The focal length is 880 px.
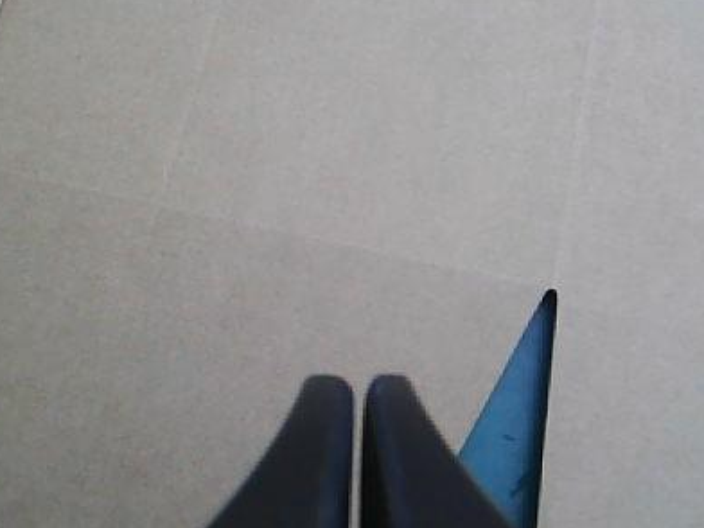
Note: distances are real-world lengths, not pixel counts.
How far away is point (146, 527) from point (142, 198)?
0.301 feet

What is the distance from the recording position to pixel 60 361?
0.251 m

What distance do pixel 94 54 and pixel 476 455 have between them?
0.544ft

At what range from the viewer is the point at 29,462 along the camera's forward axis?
24.4 centimetres

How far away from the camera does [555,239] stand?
257 mm

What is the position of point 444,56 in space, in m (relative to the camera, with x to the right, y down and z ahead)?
(0.029, -0.064, 0.272)

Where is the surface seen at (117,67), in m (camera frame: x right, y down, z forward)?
(-0.073, -0.061, 0.272)

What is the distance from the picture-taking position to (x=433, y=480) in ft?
0.303

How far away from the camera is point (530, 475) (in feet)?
0.792

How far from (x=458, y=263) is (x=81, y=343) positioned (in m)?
0.109

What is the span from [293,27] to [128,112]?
0.189ft

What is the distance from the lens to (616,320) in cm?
25.1

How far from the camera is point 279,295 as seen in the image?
0.254 metres

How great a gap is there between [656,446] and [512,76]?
114mm

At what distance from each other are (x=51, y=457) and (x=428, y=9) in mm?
172

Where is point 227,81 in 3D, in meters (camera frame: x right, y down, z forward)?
(-0.039, -0.056, 0.271)

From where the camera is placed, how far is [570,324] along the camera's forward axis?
0.822 feet

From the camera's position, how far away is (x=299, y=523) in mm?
84
